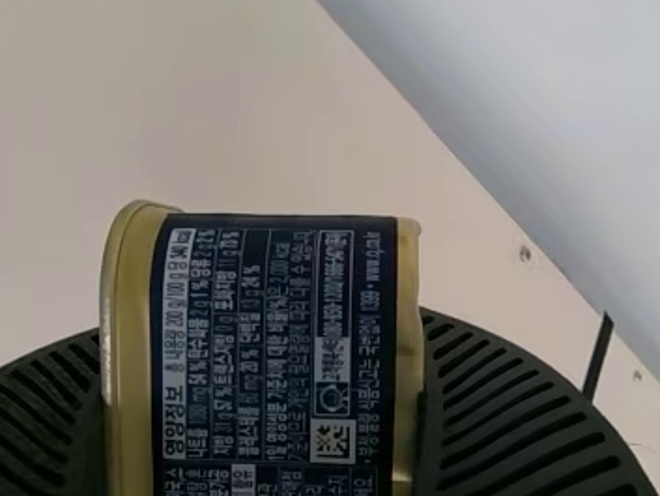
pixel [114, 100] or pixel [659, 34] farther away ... pixel [659, 34]
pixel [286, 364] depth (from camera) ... 10.6 cm
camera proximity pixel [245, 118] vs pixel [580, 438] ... pixel [580, 438]
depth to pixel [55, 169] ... 41.5 cm
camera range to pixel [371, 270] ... 10.8 cm
